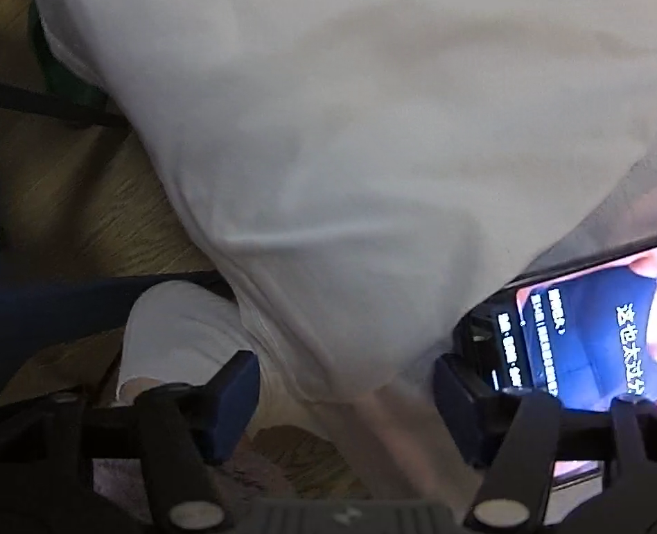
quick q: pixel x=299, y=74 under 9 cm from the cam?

No

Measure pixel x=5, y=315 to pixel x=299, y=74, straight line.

~206 mm

